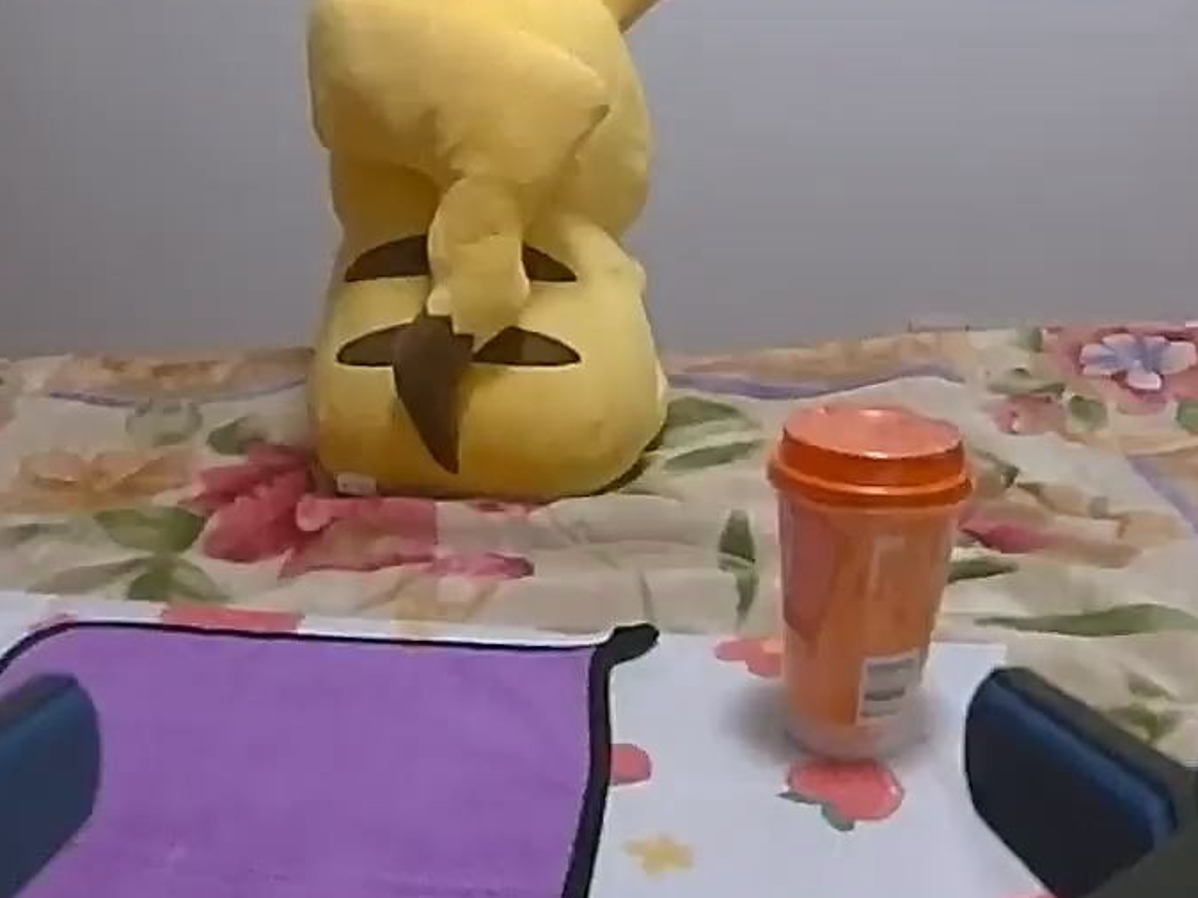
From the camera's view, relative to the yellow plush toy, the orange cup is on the right.
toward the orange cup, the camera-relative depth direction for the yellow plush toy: closer
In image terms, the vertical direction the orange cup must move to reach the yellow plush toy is up.
